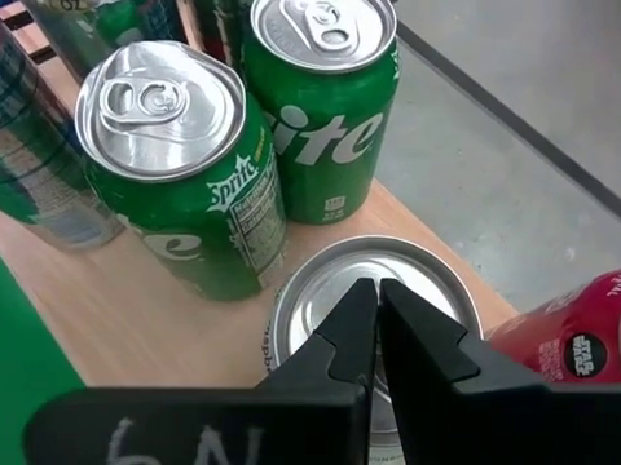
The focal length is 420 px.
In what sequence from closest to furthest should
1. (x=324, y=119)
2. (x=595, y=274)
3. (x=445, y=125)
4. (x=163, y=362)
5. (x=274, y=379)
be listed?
(x=274, y=379)
(x=324, y=119)
(x=163, y=362)
(x=595, y=274)
(x=445, y=125)

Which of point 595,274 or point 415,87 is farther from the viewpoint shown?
point 415,87

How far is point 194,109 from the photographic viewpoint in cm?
13.0

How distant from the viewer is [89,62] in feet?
0.556

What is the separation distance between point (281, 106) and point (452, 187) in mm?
1312

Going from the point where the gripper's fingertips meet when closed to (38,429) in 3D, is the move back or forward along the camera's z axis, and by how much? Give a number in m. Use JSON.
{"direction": "back", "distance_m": 0.069}

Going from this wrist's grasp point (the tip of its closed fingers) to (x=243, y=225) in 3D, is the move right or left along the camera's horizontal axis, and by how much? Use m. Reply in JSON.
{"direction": "left", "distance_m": 0.043}

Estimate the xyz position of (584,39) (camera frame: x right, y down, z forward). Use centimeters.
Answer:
(115.0, -81.4, 166.1)

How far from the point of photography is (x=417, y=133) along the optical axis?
57.33 inches

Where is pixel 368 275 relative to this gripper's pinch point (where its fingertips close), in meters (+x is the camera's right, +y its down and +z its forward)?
(-0.004, -0.006, 0.006)

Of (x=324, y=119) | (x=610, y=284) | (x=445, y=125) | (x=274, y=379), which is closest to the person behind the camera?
(x=274, y=379)

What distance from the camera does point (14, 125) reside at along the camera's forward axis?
0.534 feet

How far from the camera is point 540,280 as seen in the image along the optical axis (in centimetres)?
124.5

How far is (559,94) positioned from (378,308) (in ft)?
5.947

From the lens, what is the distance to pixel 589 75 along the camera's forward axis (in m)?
1.582

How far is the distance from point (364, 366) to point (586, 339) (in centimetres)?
8.9

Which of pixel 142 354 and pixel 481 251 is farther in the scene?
pixel 481 251

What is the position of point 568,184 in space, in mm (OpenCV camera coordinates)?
(891, -167, 1380)

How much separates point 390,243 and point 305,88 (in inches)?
2.58

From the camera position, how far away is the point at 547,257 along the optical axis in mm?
1276

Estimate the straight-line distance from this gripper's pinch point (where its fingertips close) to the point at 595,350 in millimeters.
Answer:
63

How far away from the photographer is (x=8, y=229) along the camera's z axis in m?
0.248

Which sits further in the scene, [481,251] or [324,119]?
[481,251]

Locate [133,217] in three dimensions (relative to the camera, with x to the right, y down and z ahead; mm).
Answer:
(-55, -5, 136)

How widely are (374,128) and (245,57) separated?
5.7cm

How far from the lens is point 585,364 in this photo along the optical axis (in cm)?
11.4

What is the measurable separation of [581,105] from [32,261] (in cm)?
181.5
